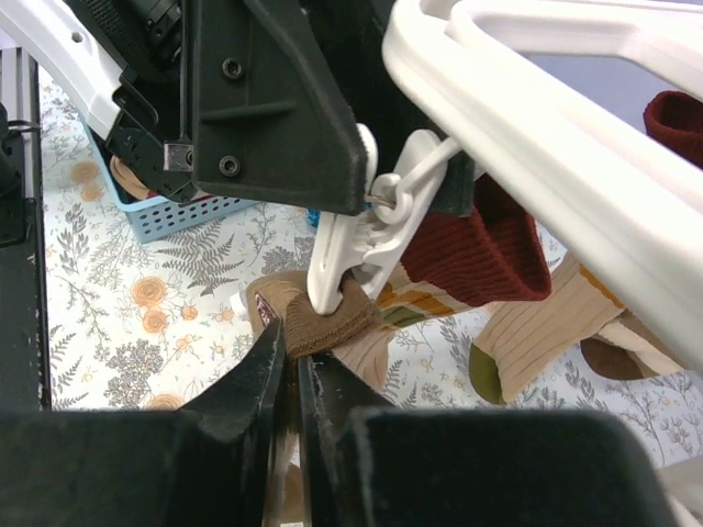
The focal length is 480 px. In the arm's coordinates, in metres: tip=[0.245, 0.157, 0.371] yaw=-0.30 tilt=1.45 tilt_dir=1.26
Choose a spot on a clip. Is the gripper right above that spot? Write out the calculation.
Clip: at (360, 242)
Where the gripper would land: (293, 327)
Offset right in the image ≈ 0.013 m
Offset up in the image ≈ 0.003 m
Image right, in the arm's axes = (cos(yaw), sin(yaw)) = (cos(-0.30), sin(-0.30)) = (0.955, -0.296)
Image up, in the arm's axes = (-sin(yaw), cos(yaw)) = (0.296, 0.955)
Move = offset right × image right + offset up × image up = 0.013 × (0.955, -0.296) + 0.003 × (0.296, 0.955) = (0.013, -0.001) m
Target = tip + move = (0.245, 0.157) + (0.013, -0.001) = (0.258, 0.156) m
Distance to move = √(0.013² + (-0.001)²) = 0.013 m
Lined up (within 0.02 m)? 0.013 < 0.02, so yes
